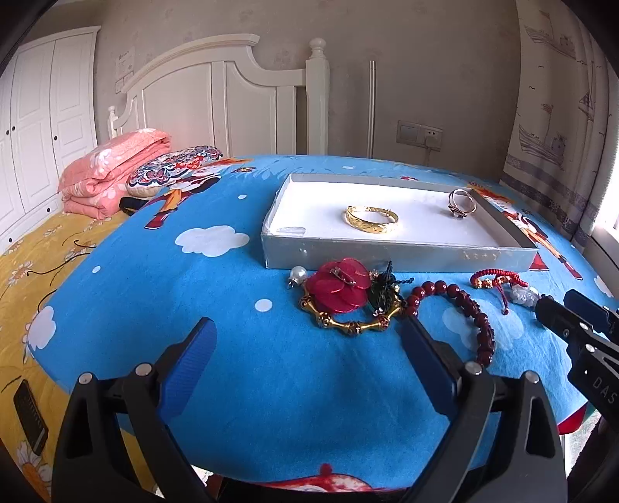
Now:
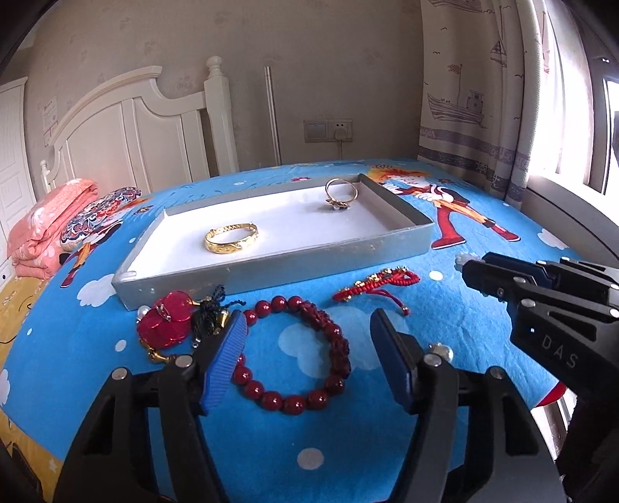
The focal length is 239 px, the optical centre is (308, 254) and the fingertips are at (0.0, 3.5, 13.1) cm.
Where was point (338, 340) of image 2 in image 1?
[487, 326]
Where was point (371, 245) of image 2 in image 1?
[492, 255]
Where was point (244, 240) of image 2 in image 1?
[389, 224]
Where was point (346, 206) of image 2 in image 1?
[464, 216]
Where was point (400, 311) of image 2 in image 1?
[503, 312]
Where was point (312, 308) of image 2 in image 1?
[467, 297]
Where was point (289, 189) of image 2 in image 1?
[413, 187]
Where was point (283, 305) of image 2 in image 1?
[444, 289]
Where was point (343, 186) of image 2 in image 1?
[465, 198]
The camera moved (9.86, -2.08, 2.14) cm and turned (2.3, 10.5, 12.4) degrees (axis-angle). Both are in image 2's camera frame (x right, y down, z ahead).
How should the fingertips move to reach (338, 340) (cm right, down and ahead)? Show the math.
In image 1: (487, 326)
Lens distortion: too large to triangulate
Depth ≈ 13.5 cm
Right of the camera ≈ 1.8 cm
Down from the camera ≈ 5.1 cm
From the fingertips = (right, down, depth) - fingertips = (1.8, 5.1, 13.5) - (0.0, 3.5, 13.1) = (1.8, 1.6, 0.4) cm
If I closed now, would that point be between the fingertips? maybe
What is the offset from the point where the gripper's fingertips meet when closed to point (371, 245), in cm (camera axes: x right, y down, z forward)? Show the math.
In image 1: (492, 255)
Lens distortion: too large to triangulate
Depth ≈ 18.8 cm
Right of the camera ≈ 5.1 cm
Down from the camera ≈ -0.8 cm
From the fingertips = (right, down, depth) - fingertips = (5.1, -0.8, 18.8) - (0.0, 3.5, 13.1) = (5.1, -4.3, 5.7) cm
If I closed now, would that point be between the fingertips? no
